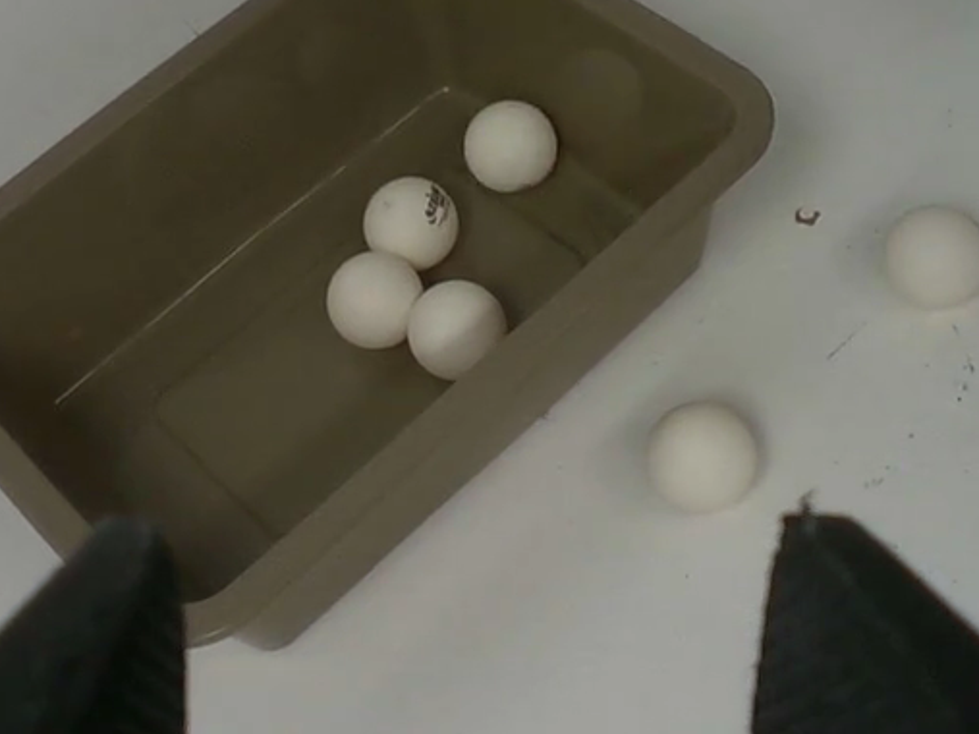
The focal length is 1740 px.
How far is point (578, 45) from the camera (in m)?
0.712
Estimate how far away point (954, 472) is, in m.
0.633
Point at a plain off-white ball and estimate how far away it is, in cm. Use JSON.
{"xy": [933, 242], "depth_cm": 65.7}
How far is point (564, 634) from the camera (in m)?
0.626
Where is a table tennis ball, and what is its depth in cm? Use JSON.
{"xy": [410, 217], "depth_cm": 71.3}
